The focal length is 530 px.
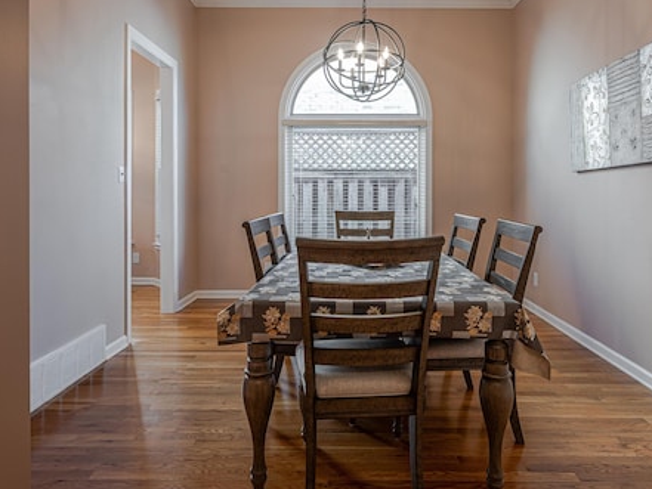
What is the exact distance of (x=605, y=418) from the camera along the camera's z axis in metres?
2.42

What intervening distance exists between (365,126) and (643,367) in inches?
133

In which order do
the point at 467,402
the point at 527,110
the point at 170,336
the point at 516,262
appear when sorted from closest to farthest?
1. the point at 516,262
2. the point at 467,402
3. the point at 170,336
4. the point at 527,110

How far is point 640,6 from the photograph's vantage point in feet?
9.25

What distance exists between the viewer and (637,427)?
231 centimetres

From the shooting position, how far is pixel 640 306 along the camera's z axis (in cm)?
289

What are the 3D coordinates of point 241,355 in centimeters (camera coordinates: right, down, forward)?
(-54, 71, 347)

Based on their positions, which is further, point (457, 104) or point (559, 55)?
point (457, 104)

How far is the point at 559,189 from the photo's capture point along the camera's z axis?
408 cm

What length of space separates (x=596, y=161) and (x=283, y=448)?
266 cm

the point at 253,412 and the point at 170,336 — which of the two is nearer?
the point at 253,412

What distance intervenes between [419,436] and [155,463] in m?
1.05

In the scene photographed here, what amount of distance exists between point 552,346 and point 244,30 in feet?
13.2

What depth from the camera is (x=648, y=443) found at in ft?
7.08

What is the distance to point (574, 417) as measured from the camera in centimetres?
244

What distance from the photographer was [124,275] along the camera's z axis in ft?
12.1

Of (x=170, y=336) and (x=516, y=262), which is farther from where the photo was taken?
(x=170, y=336)

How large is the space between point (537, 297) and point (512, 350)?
9.70ft

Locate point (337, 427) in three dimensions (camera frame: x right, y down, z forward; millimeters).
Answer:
(55, 819, 2388)

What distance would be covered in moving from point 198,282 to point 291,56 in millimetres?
2433

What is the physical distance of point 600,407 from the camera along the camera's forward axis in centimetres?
255

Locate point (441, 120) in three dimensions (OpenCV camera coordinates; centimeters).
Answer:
(115, -124, 524)

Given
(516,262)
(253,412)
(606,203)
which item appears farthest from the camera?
(606,203)
